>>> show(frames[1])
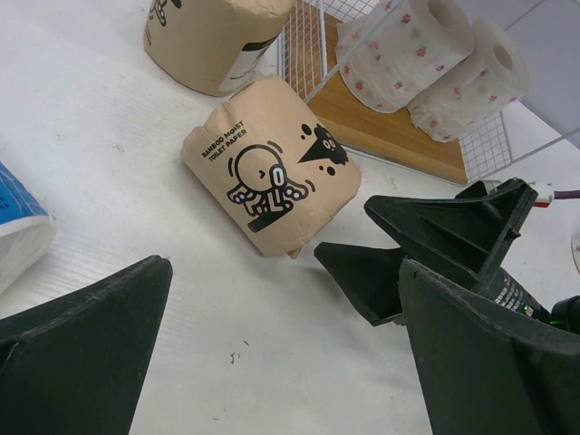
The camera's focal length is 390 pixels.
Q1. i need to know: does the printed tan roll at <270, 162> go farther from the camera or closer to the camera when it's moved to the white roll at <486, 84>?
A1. farther

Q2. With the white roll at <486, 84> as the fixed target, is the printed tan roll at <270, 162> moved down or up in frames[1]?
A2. up

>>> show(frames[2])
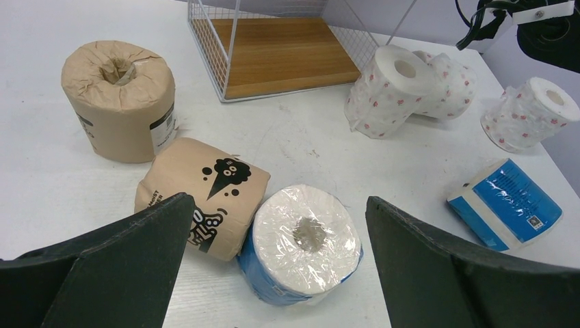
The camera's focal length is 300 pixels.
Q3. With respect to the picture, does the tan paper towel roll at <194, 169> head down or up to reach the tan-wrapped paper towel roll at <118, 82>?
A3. up

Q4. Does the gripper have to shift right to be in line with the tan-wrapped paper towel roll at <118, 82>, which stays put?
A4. no

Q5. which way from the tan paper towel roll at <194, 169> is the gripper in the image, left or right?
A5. right

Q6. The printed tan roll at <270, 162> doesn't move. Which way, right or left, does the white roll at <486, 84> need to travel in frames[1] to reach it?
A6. left

